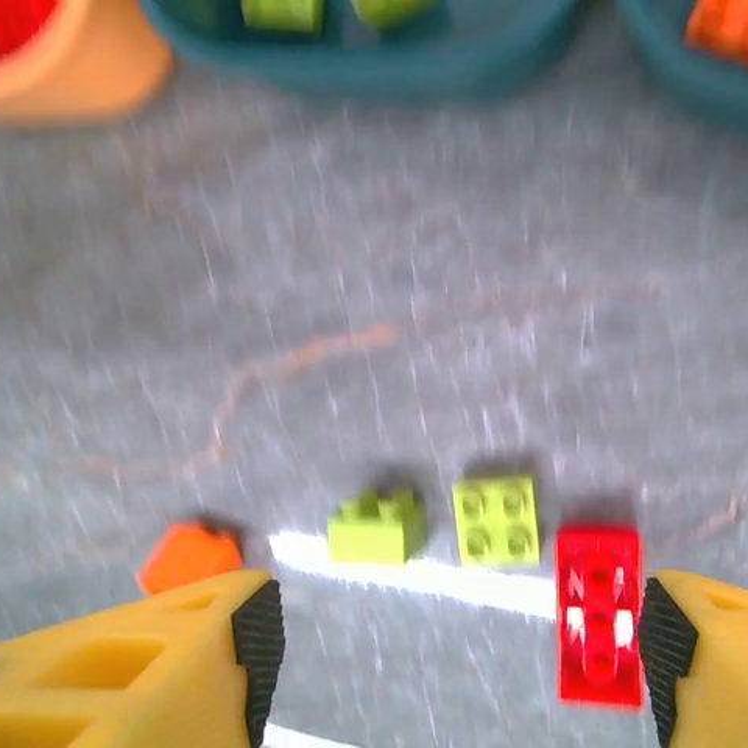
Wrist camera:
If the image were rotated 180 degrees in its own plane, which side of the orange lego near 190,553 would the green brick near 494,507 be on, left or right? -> left
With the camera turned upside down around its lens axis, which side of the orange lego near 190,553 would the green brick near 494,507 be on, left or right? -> left
